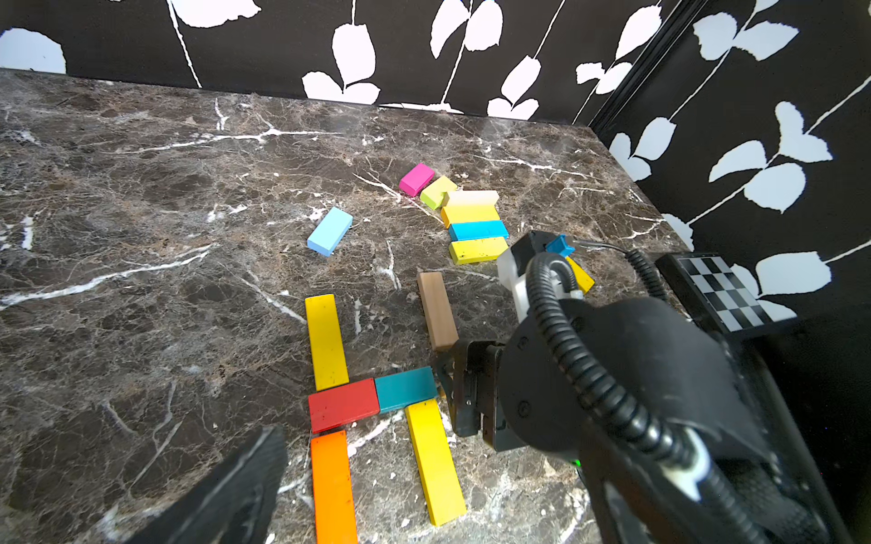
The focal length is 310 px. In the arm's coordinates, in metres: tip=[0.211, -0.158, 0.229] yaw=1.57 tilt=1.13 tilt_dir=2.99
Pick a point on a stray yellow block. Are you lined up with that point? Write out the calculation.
Stray yellow block: pixel (446, 503)
Spot straight below the gripper: (352, 480)
Offset right in the picture ≈ 0.081 m
Offset up in the picture ≈ -0.014 m
Picture right, in the arm's axes = (cos(yaw), sin(yaw)) = (cos(1.57), sin(1.57)) = (0.001, 1.000)
Picture up, in the arm's axes = (-sin(yaw), cos(yaw)) = (-1.000, 0.001)
Move = offset right × picture right + offset up × picture up = 0.081 × (0.001, 1.000) + (-0.014) × (-1.000, 0.001) = (0.014, 0.081) m
New position = tip + move = (0.211, -0.158) + (0.014, 0.081) = (0.225, -0.077) m
Distance to move = √(0.014² + 0.081²) = 0.082 m
Lined up (within 0.02 m)? 0.082 ≥ 0.02, so no
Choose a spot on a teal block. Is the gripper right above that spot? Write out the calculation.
Teal block: pixel (403, 390)
Spot straight below the gripper: (352, 480)
Offset right in the picture ≈ 0.039 m
Offset up in the picture ≈ 0.071 m
Picture right, in the arm's axes = (cos(yaw), sin(yaw)) = (cos(1.57), sin(1.57)) = (0.001, 1.000)
Picture up, in the arm's axes = (-sin(yaw), cos(yaw)) = (-1.000, 0.001)
Move = offset right × picture right + offset up × picture up = 0.039 × (0.001, 1.000) + 0.071 × (-1.000, 0.001) = (-0.071, 0.039) m
New position = tip + move = (0.211, -0.158) + (-0.071, 0.039) = (0.140, -0.119) m
Distance to move = √((-0.071)² + 0.039²) = 0.081 m
Lined up (within 0.02 m)? 0.081 ≥ 0.02, so no
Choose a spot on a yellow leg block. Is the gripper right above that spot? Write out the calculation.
Yellow leg block: pixel (482, 250)
Spot straight below the gripper: (352, 480)
Offset right in the picture ≈ 0.143 m
Offset up in the picture ≈ 0.256 m
Picture right, in the arm's axes = (cos(yaw), sin(yaw)) = (cos(1.57), sin(1.57)) = (0.001, 1.000)
Picture up, in the arm's axes = (-sin(yaw), cos(yaw)) = (-1.000, 0.001)
Move = offset right × picture right + offset up × picture up = 0.143 × (0.001, 1.000) + 0.256 × (-1.000, 0.001) = (-0.256, 0.143) m
New position = tip + move = (0.211, -0.158) + (-0.256, 0.143) = (-0.045, -0.015) m
Distance to move = √((-0.256)² + 0.143²) = 0.293 m
Lined up (within 0.02 m)? 0.293 ≥ 0.02, so no
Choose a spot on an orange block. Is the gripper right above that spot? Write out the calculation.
Orange block: pixel (331, 467)
Spot straight below the gripper: (352, 480)
Offset right in the picture ≈ -0.018 m
Offset up in the picture ≈ 0.009 m
Picture right, in the arm's axes = (cos(yaw), sin(yaw)) = (cos(1.57), sin(1.57)) = (0.001, 1.000)
Picture up, in the arm's axes = (-sin(yaw), cos(yaw)) = (-1.000, 0.001)
Move = offset right × picture right + offset up × picture up = -0.018 × (0.001, 1.000) + 0.009 × (-1.000, 0.001) = (-0.009, -0.018) m
New position = tip + move = (0.211, -0.158) + (-0.009, -0.018) = (0.202, -0.176) m
Distance to move = √((-0.009)² + (-0.018)²) = 0.02012 m
Lined up (within 0.02 m)? 0.02012 ≥ 0.02, so no
